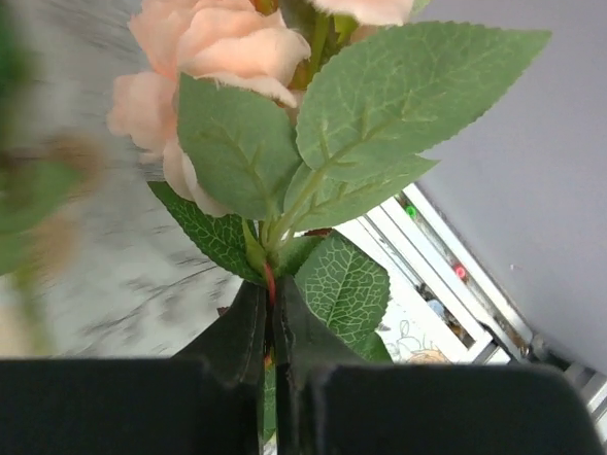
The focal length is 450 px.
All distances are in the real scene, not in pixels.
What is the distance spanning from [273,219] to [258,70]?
0.036m

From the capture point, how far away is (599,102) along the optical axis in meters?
0.163

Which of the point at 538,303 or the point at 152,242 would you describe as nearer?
the point at 152,242

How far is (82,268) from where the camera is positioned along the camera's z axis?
0.702 ft

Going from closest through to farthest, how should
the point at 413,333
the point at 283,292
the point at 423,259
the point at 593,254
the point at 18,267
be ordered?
the point at 283,292
the point at 18,267
the point at 593,254
the point at 413,333
the point at 423,259

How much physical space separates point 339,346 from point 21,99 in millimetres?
190

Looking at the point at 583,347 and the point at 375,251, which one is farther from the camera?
the point at 583,347

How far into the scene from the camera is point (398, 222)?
317 mm

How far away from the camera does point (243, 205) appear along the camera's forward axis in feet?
0.364

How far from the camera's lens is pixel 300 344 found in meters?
0.086

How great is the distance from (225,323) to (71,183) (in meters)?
0.150

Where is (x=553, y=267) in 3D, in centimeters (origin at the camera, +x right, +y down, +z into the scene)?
(14.8, 2.4, 27.3)

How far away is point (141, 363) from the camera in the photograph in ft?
0.108

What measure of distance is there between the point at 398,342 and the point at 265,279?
177mm

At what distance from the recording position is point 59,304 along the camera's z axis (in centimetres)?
21.2

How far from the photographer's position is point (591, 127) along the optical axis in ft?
0.571

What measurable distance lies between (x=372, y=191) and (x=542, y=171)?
0.139m

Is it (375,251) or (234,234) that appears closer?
(234,234)

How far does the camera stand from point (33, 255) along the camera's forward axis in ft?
0.673

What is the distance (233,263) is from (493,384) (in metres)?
0.099

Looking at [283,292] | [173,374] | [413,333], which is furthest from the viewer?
[413,333]

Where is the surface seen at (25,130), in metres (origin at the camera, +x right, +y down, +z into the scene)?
(-0.130, -0.045, 0.198)

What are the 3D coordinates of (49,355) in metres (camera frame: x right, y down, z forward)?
(-0.126, 0.064, 0.213)
